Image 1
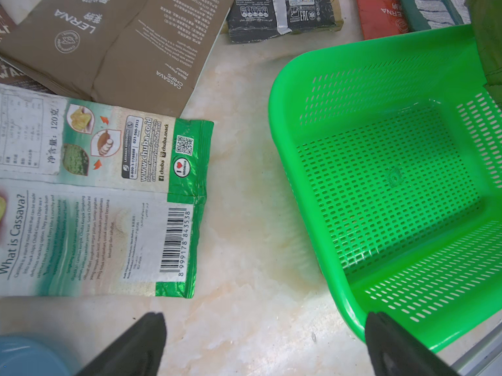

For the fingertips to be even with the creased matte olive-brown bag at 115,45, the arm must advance 21.3cm.
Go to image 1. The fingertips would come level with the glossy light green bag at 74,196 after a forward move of 12.2cm.
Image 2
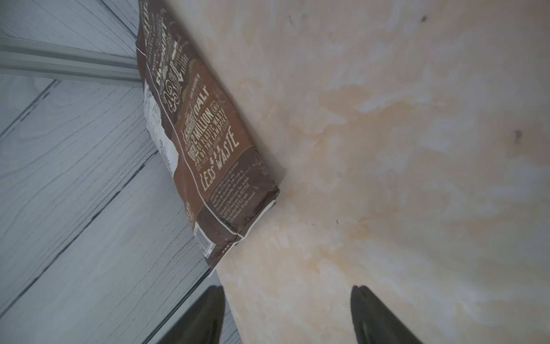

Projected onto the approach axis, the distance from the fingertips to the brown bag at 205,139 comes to 12.7cm.
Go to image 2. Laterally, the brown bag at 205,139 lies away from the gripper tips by 7.6cm left.
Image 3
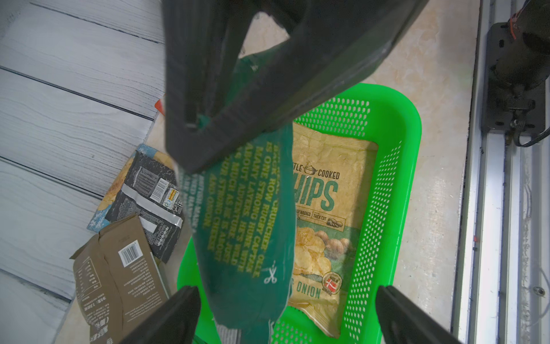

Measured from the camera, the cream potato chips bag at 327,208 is 31.8cm away.
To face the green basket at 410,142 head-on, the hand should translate 16.5cm right and 1.8cm up.
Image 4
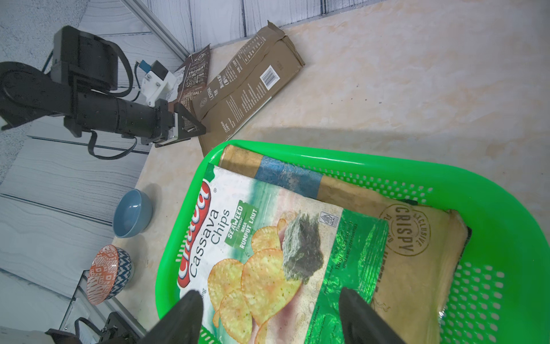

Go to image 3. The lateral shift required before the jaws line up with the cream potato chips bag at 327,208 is 7.7cm right.
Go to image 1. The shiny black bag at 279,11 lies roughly 33.6cm from the fingertips.
